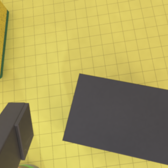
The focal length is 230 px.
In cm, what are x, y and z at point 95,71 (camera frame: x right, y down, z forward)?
(1.6, -1.7, 31.0)

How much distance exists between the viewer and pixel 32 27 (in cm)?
34.4

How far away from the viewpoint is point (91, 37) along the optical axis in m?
0.326

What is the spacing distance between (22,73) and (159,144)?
216mm

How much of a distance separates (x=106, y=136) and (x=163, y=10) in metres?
0.224

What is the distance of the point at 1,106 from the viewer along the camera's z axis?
1.032 ft

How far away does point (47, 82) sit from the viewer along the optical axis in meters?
0.315

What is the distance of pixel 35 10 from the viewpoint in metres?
0.352

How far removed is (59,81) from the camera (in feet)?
1.028

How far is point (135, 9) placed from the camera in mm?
329

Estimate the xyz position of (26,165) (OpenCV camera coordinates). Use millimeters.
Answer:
(-68, 96, 269)

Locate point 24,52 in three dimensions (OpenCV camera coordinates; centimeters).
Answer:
(-8.6, -4.6, 33.4)

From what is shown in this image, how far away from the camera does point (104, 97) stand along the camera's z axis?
19.7 cm

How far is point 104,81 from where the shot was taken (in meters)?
0.201
